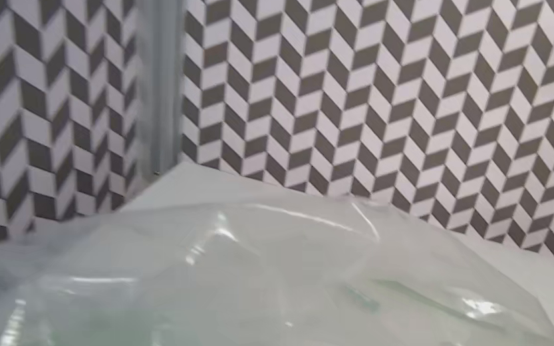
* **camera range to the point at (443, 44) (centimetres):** 44.0
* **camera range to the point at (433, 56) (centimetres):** 44.6
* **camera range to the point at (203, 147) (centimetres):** 54.1
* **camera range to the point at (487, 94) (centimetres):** 44.1
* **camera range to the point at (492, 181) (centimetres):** 46.7
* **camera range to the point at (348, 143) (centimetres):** 49.6
